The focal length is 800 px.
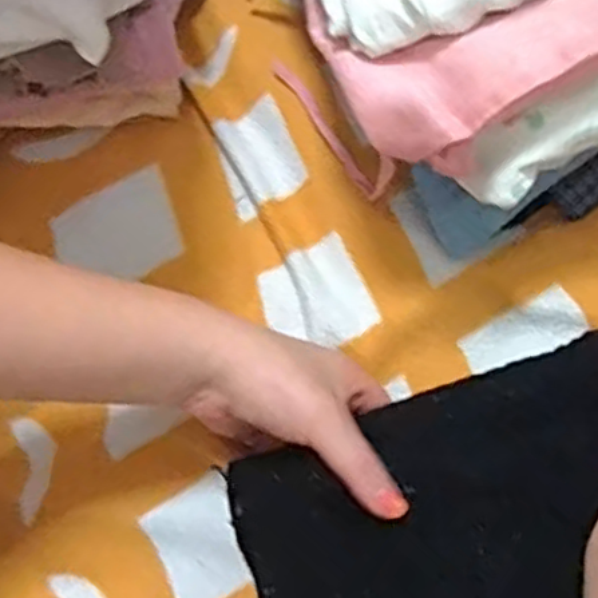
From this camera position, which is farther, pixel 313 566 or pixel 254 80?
pixel 254 80

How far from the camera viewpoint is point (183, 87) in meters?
0.470

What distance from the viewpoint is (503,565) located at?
15.17 inches

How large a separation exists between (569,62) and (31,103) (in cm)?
28.0

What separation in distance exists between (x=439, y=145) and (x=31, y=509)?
301 millimetres

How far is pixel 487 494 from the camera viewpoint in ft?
1.306

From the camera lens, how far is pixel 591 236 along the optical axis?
44.2cm

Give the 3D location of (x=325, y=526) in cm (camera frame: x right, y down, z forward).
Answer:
(1.5, 11.1, 42.3)

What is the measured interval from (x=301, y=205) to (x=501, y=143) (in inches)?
5.49

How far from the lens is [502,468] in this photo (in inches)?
15.70

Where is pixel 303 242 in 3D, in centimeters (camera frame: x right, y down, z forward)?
(0.3, -3.3, 45.3)

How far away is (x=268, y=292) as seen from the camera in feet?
1.494

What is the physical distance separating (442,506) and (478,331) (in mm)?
95

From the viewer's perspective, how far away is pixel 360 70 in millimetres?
343

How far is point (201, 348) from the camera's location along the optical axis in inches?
14.34

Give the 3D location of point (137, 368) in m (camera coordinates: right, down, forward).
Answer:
(-0.068, 0.028, 0.361)

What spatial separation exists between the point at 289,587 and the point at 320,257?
165mm

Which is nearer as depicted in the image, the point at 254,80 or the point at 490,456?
the point at 490,456

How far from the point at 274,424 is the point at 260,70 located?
0.722ft

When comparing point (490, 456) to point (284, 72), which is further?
point (284, 72)

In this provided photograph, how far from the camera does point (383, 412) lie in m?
0.424
